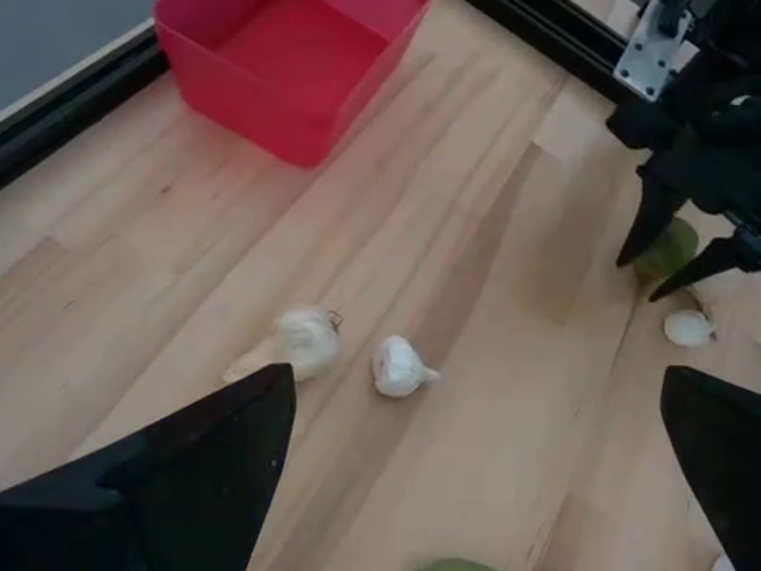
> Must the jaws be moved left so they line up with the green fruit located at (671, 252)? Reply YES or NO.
NO.
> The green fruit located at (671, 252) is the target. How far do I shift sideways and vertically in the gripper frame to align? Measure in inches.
Right by 6.7 in and down by 2.0 in.
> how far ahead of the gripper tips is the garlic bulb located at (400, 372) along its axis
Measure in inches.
7.1 in.
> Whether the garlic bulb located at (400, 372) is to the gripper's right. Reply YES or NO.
NO.
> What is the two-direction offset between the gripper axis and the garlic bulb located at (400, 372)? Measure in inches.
Left by 1.3 in and down by 3.5 in.
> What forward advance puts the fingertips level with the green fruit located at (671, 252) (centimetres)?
30.9 cm.
